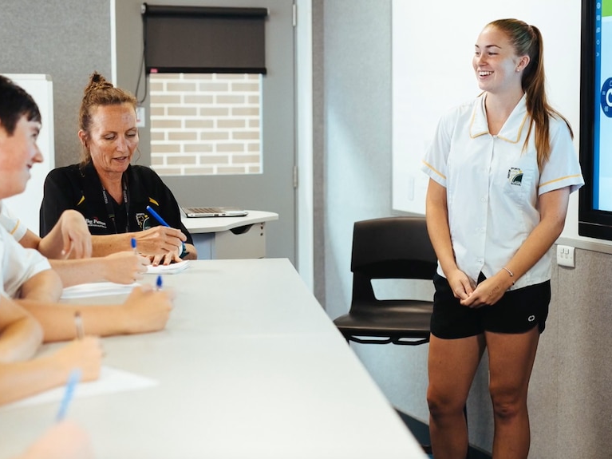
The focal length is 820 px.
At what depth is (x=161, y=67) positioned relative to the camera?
4.37 m

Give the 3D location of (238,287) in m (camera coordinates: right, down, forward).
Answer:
(-0.17, 0.15, 2.11)

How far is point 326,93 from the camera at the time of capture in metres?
4.43

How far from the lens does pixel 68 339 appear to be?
1.55m

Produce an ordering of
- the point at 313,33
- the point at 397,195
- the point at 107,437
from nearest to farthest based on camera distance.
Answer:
the point at 107,437
the point at 397,195
the point at 313,33

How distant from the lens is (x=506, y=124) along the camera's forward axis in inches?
86.3

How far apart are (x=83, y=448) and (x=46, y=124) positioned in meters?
3.04

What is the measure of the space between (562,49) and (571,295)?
0.77 meters

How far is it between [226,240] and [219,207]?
52 cm

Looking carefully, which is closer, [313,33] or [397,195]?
[397,195]

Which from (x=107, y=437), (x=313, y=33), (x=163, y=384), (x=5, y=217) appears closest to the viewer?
(x=107, y=437)

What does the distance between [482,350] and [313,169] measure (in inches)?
92.4

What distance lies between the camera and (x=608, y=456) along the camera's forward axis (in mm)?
2445

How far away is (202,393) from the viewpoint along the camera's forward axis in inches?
48.5

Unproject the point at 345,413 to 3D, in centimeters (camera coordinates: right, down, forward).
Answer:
(6, 26, 113)

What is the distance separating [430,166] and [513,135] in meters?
0.27

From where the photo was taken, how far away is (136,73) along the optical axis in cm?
433

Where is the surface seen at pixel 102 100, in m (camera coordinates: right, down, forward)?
(-0.64, -0.40, 2.57)

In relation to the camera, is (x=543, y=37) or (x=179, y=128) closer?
(x=543, y=37)

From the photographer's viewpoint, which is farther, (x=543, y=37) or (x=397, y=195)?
(x=397, y=195)

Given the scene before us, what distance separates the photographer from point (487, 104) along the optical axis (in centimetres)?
227

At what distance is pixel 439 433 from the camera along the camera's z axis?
2401mm

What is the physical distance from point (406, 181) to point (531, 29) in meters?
1.45
